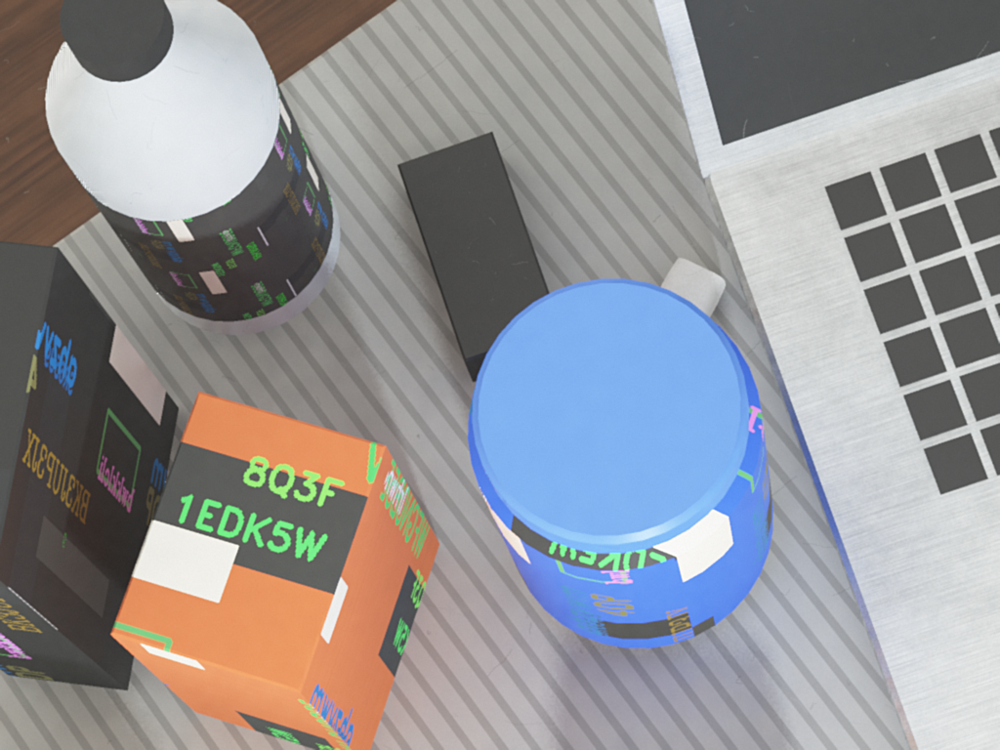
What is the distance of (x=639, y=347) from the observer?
35.86 inches

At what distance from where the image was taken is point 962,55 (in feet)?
3.423

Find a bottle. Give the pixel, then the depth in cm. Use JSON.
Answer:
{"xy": [193, 159], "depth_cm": 93.3}

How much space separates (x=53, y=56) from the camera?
6.338 ft

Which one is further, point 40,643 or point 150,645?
point 40,643

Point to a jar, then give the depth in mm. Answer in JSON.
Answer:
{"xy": [624, 462], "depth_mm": 901}

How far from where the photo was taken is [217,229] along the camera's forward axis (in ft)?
3.195

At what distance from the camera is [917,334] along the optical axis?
1029mm

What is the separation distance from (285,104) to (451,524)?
154 millimetres

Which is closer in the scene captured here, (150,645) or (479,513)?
(150,645)

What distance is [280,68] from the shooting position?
75.30 inches

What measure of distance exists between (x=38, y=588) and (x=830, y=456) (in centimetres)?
26.2

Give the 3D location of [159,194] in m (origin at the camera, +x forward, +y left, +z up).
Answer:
(0.940, 0.101, 0.053)

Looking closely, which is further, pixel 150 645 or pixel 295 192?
pixel 295 192

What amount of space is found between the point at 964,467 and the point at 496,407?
183mm

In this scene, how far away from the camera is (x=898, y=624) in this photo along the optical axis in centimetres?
100.3

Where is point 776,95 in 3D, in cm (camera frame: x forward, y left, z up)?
(103.8, -9.0, 9.1)

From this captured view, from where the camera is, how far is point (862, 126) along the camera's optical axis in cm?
105.3

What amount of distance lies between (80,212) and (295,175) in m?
0.925
